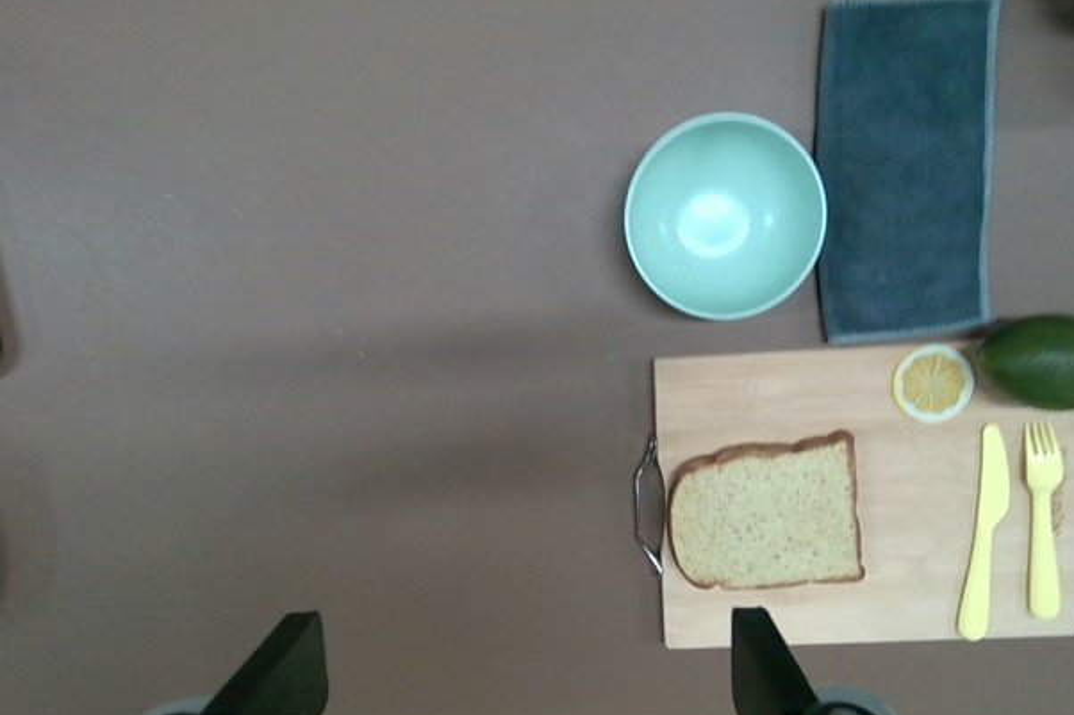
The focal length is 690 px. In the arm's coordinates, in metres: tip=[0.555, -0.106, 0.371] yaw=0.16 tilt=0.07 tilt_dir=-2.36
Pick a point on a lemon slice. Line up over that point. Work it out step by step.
Lemon slice: pixel (933, 382)
Going straight down, the gripper lands at: (584, 370)
Error right in the image: about 0.259 m
Error up in the image: about -0.007 m
Image right, in the arm's axes = (cos(yaw), sin(yaw)) = (cos(0.16), sin(0.16)) = (0.987, 0.159)
Image up, in the arm's axes = (-sin(yaw), cos(yaw)) = (-0.159, 0.987)
Move = error right * image right + error up * image up = 0.259 * (0.987, 0.159) + (-0.007) * (-0.159, 0.987) = (0.257, 0.034) m
Goal = tip + move = (0.555, -0.106) + (0.257, 0.034) = (0.812, -0.072) m
Distance to move = sqrt(0.257^2 + 0.034^2) = 0.259 m
Lined up before moving (within 0.02 m)? 0.259 >= 0.02, so no
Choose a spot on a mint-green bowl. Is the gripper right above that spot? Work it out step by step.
Mint-green bowl: pixel (727, 191)
Going straight down, the gripper lands at: (584, 370)
Error right in the image: about 0.103 m
Error up in the image: about 0.131 m
Image right, in the arm's axes = (cos(yaw), sin(yaw)) = (cos(0.16), sin(0.16)) = (0.987, 0.159)
Image up, in the arm's axes = (-sin(yaw), cos(yaw)) = (-0.159, 0.987)
Move = error right * image right + error up * image up = 0.103 * (0.987, 0.159) + 0.131 * (-0.159, 0.987) = (0.081, 0.146) m
Goal = tip + move = (0.555, -0.106) + (0.081, 0.146) = (0.636, 0.040) m
Distance to move = sqrt(0.081^2 + 0.146^2) = 0.167 m
Lined up (within 0.02 m)? 0.167 >= 0.02, so no
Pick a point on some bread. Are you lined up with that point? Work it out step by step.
Bread: pixel (762, 512)
Going straight down, the gripper lands at: (584, 370)
Error right in the image: about 0.134 m
Error up in the image: about -0.105 m
Image right, in the arm's axes = (cos(yaw), sin(yaw)) = (cos(0.16), sin(0.16)) = (0.987, 0.159)
Image up, in the arm's axes = (-sin(yaw), cos(yaw)) = (-0.159, 0.987)
Move = error right * image right + error up * image up = 0.134 * (0.987, 0.159) + (-0.105) * (-0.159, 0.987) = (0.149, -0.082) m
Goal = tip + move = (0.555, -0.106) + (0.149, -0.082) = (0.704, -0.188) m
Distance to move = sqrt(0.149^2 + (-0.082)^2) = 0.170 m
Lined up (within 0.02 m)? 0.170 >= 0.02, so no
